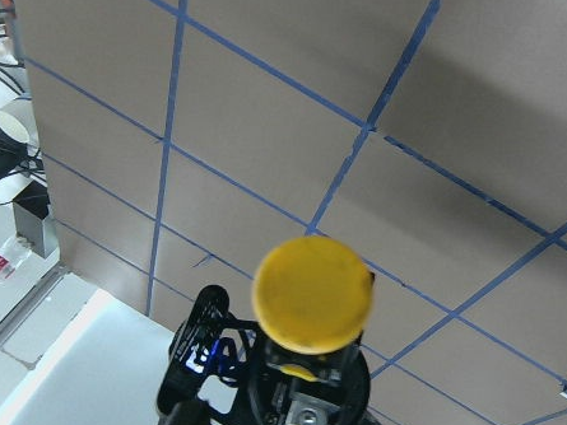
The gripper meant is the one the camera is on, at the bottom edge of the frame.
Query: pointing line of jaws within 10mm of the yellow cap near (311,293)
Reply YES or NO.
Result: NO
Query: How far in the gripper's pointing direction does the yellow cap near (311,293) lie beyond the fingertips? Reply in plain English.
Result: Along the tool axis, the yellow cap near (311,293) sits beyond the tool tip by 6.3in.
